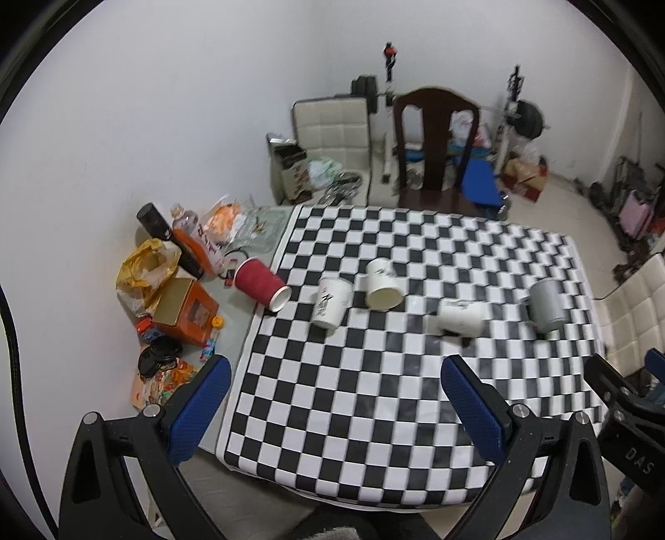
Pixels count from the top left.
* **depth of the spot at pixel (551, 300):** 39.0 cm.
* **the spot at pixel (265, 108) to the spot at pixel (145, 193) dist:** 69.6 cm.
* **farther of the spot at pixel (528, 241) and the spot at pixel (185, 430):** The spot at pixel (528, 241).
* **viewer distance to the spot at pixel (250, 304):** 56.5 cm.
